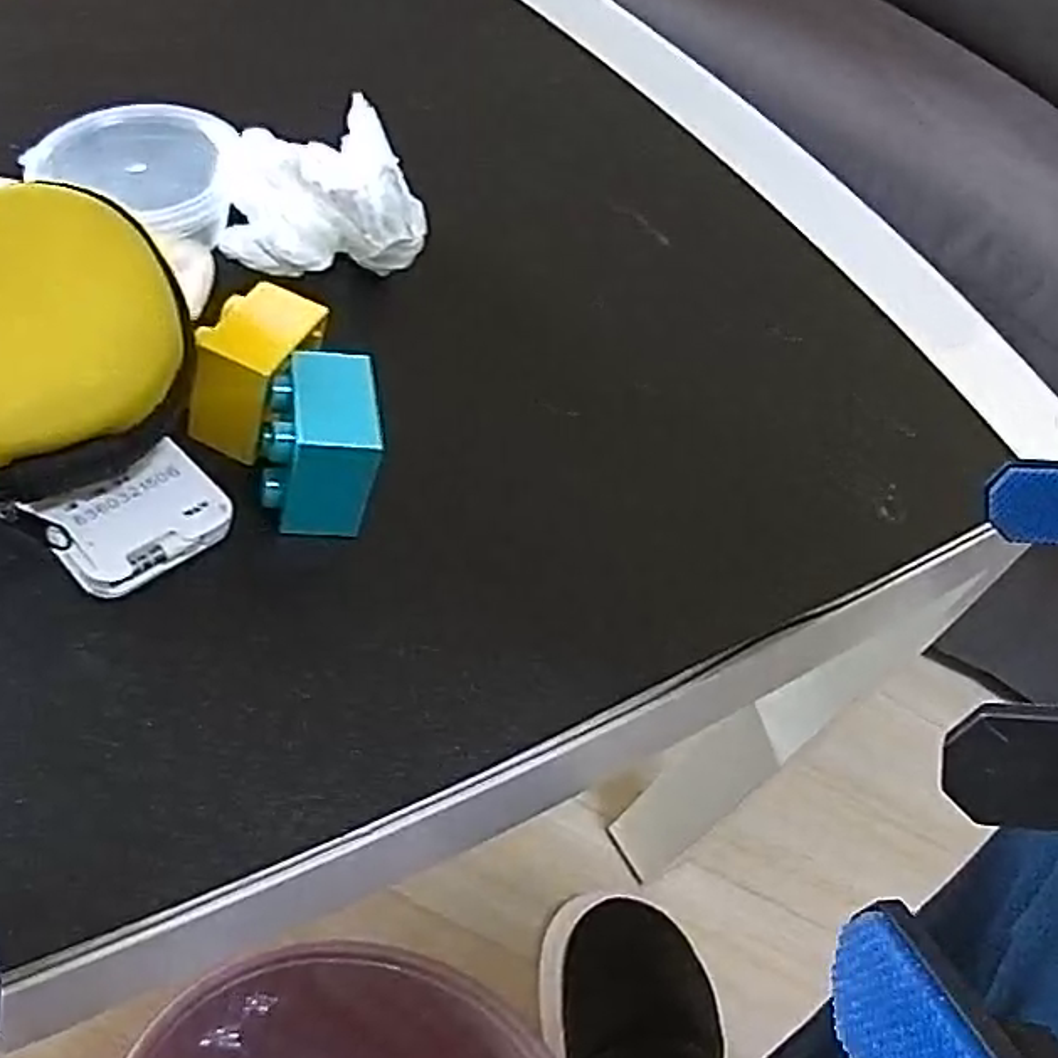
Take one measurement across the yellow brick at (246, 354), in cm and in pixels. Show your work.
Actual span ≈ 4.2 cm
Opposite edges: (203, 443), (280, 288)
Span in the image = √((280 − 203)² + (443 − 288)²) = 173 px
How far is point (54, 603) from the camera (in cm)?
21.5
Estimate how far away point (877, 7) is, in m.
0.862
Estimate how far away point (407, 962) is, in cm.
43.6
